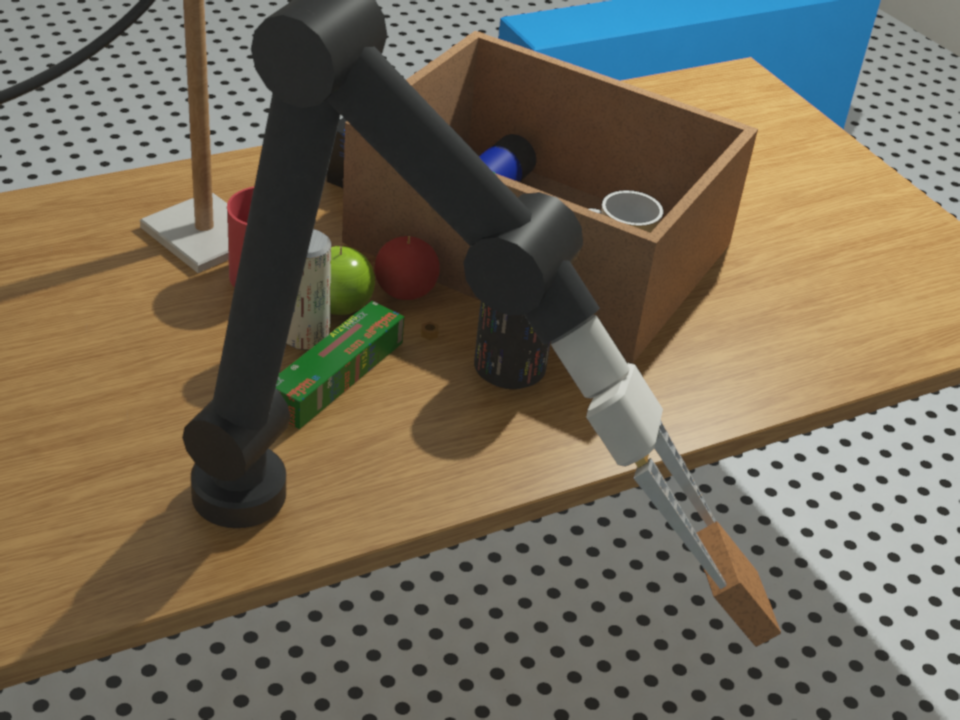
Quick check: how far is the spot at 625,106 from the box at 739,587 (m)? -> 0.835 metres
is the spot at 821,515 behind the spot at 436,157 depth-wise
Yes or no? -> Yes
Say the depth of the box at 739,587. I need it in m. -> 1.091 metres
The spot at 563,286 — depth (m)? -> 1.098 metres
I'm checking: the spot at 878,238 further than 2.3 metres from the camera? Yes or no? -> No
Farther one, the spot at 529,233 or the spot at 625,106? -> The spot at 625,106
